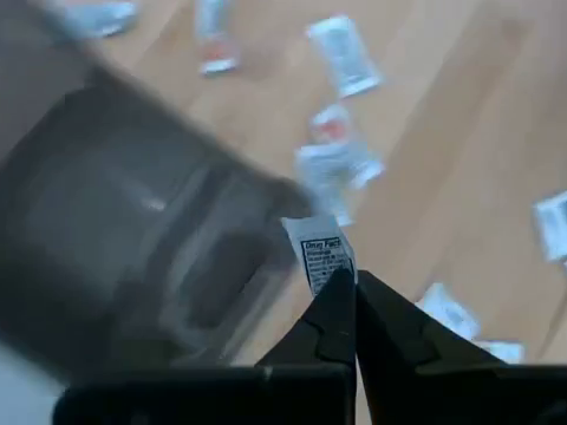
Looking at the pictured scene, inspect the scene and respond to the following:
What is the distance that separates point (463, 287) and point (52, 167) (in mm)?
304

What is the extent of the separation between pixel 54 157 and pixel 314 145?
0.176 m

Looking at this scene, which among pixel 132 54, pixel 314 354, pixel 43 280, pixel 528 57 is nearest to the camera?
pixel 314 354

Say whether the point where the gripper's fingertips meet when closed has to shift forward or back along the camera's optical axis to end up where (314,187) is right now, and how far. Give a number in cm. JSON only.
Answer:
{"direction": "forward", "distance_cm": 17.1}

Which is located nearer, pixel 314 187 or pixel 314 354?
pixel 314 354

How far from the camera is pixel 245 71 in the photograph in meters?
0.285

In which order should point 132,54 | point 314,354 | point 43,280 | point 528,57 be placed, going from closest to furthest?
point 314,354 < point 43,280 < point 132,54 < point 528,57

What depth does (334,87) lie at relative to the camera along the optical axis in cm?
29.1

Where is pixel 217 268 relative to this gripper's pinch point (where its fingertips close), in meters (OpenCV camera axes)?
(-0.063, 0.018, 0.157)

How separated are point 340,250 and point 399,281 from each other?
0.192 meters

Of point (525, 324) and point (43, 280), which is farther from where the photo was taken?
point (525, 324)

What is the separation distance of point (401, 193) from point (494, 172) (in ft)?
0.274

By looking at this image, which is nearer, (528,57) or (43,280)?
(43,280)

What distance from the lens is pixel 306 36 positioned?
29.4cm

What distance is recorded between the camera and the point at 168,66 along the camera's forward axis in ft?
0.917

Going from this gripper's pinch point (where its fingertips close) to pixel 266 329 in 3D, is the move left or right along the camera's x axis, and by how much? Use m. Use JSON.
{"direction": "left", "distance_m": 0.030}

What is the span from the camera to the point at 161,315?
258 mm

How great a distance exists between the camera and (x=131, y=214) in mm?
264

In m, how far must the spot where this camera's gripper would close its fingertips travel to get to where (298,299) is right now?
0.166

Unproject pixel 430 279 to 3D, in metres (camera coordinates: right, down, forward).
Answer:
(0.112, 0.051, 0.281)

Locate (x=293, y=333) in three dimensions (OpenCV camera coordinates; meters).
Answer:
(0.002, 0.022, 0.069)

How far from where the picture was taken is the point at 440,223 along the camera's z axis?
0.941 feet

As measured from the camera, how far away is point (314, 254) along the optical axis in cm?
10.7

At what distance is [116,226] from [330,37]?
0.209 meters

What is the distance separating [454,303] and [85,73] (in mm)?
312

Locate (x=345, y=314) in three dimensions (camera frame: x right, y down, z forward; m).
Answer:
(0.013, 0.021, 0.076)

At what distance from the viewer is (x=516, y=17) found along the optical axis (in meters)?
0.316
